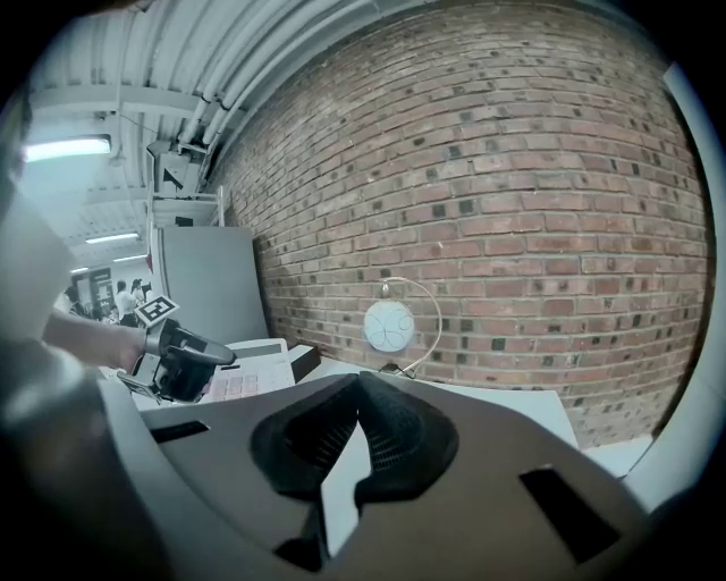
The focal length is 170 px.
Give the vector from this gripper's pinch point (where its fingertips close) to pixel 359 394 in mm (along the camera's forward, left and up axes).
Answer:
(-9, -5, -14)

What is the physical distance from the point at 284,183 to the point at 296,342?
893 mm

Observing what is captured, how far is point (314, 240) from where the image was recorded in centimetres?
73.2

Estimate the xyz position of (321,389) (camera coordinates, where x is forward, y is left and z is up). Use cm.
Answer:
(7.7, 2.0, -5.1)

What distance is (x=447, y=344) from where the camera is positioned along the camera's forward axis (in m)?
0.516

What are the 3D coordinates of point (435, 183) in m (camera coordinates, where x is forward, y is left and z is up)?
(0.447, -0.219, 0.313)

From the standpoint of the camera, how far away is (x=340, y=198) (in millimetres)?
624

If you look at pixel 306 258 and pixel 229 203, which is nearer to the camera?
pixel 306 258

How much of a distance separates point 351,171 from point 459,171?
38.5 centimetres

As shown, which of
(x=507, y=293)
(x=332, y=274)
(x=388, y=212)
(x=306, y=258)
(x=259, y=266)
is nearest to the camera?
(x=507, y=293)

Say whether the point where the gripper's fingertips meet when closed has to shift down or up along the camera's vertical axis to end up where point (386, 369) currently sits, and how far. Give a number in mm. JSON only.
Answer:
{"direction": "down", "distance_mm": 205}

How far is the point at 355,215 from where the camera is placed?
1.989 feet

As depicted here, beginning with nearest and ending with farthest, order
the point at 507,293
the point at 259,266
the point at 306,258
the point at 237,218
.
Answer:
the point at 507,293 < the point at 306,258 < the point at 259,266 < the point at 237,218

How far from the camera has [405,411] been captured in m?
0.060

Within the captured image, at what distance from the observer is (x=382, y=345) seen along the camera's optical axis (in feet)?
1.309

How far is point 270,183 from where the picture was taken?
841 millimetres

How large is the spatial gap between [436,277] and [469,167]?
1.133 feet

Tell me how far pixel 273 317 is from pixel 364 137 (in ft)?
3.573

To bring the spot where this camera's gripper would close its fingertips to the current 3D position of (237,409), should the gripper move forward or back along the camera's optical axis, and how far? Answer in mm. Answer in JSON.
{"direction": "back", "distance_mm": 56}

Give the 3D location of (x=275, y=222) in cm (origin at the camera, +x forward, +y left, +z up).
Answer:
(87.0, 48.9, 36.2)

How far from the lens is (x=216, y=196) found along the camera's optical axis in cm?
108.3

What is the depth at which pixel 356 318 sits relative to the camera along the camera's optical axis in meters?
0.690

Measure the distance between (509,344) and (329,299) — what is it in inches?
27.29

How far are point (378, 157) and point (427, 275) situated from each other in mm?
443

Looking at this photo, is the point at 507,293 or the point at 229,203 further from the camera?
the point at 229,203

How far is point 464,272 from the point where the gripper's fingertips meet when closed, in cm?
47.6

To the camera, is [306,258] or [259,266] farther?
[259,266]
